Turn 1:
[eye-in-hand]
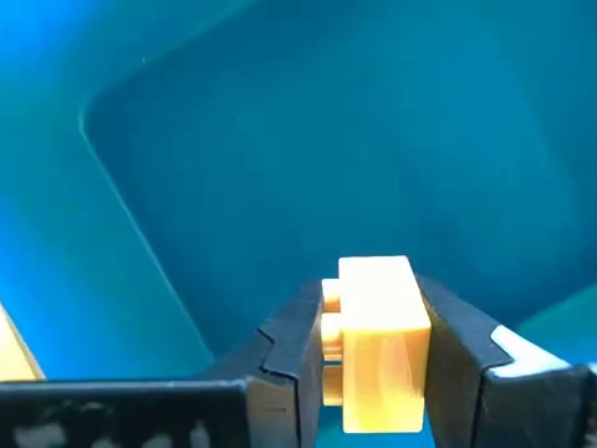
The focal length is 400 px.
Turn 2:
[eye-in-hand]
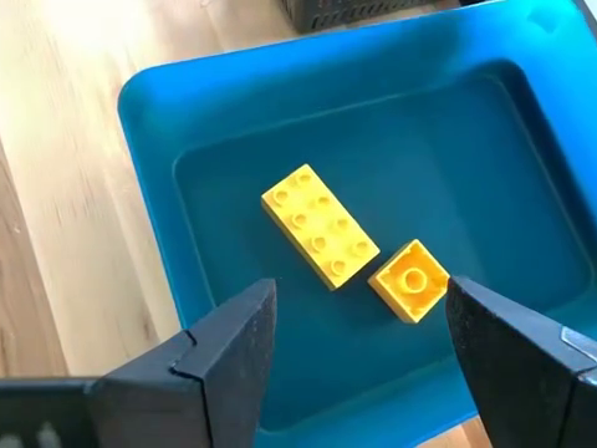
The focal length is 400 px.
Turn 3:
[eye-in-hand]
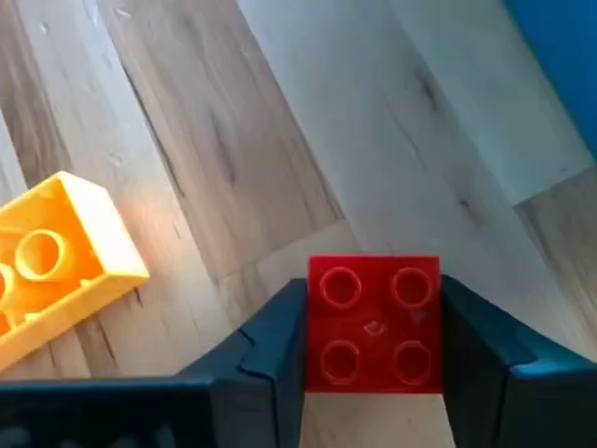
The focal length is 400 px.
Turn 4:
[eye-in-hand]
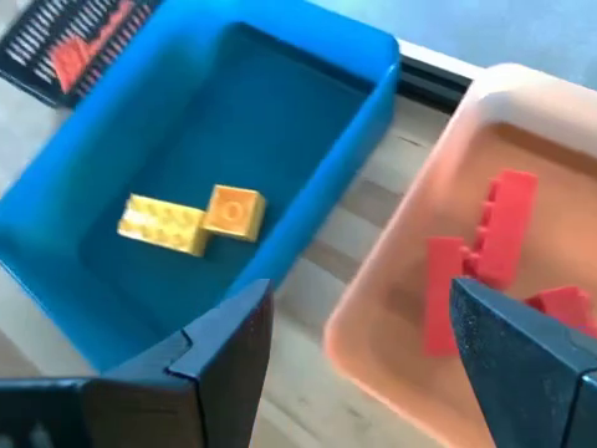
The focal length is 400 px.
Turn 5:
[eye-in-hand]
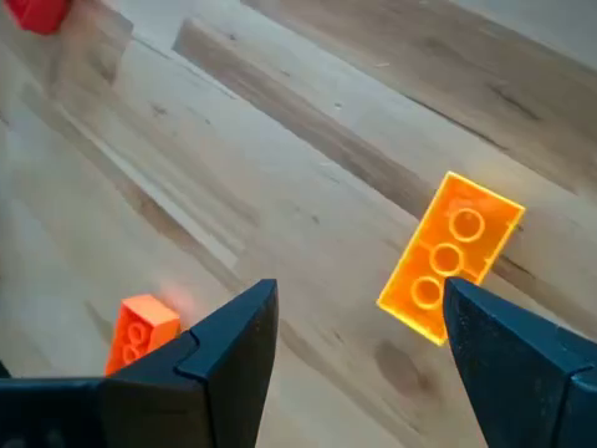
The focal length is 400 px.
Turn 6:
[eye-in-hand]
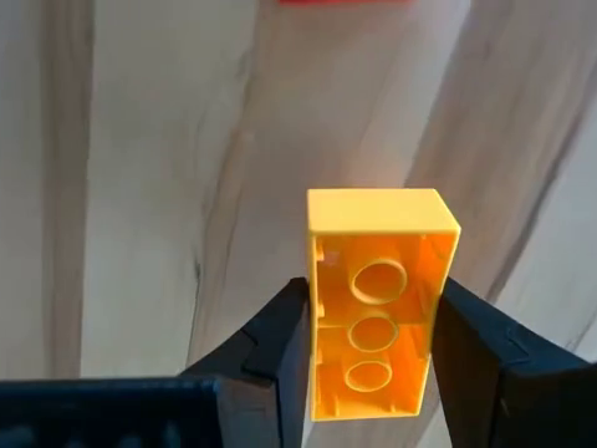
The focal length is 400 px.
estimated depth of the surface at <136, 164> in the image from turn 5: 274 millimetres
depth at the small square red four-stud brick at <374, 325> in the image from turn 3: 92 millimetres
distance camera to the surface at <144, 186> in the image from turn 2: 165 millimetres
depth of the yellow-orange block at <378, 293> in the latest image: 91 millimetres
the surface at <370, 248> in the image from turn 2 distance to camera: 214 millimetres
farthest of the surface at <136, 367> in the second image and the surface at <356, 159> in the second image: the surface at <356, 159> in the second image
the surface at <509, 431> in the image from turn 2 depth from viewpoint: 74 millimetres
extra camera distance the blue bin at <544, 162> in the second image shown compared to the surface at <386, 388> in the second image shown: 49 millimetres
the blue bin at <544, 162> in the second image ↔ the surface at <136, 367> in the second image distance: 292 millimetres
